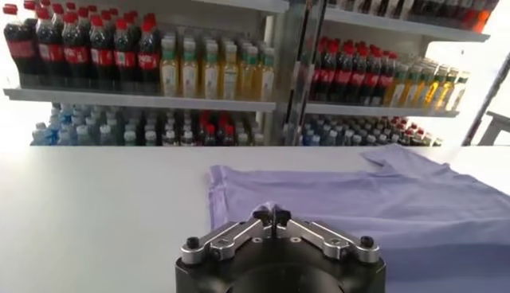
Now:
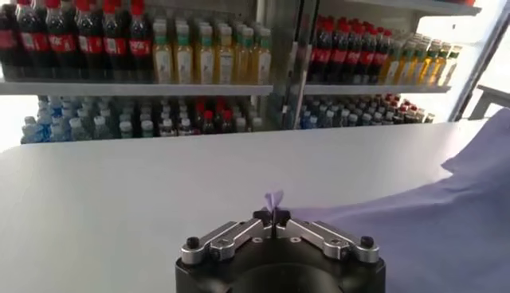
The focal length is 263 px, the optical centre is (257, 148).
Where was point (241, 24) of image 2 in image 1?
[247, 42]
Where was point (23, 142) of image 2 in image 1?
[32, 145]
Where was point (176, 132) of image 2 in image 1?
[178, 143]
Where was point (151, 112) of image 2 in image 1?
[155, 123]
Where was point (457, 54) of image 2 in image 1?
[465, 79]
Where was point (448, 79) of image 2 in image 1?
[456, 104]
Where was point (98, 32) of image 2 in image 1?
[109, 45]
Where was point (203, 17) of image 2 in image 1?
[212, 35]
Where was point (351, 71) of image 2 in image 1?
[355, 92]
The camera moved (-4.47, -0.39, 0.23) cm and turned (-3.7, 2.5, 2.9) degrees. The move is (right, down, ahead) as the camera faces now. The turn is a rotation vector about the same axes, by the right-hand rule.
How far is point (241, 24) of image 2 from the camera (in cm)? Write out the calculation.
Match in image 1: (247, 42)
Lens distortion: small
With the camera's turn undone = (247, 42) rotated by (3.7, -2.5, -2.9) degrees = (229, 22)
Shift in x = 229 - 241 = -12 px
Pixels from centre = 229 - 257 = -28 px
Depth = (focal length * move right - pixels from centre * move ahead) / shift = (263 * (-4.47) - (-28) * 0.23) / (-12) = (-1175.61 - (-6.44)) / (-12) = -1169.17 / (-12) = 97.4 cm
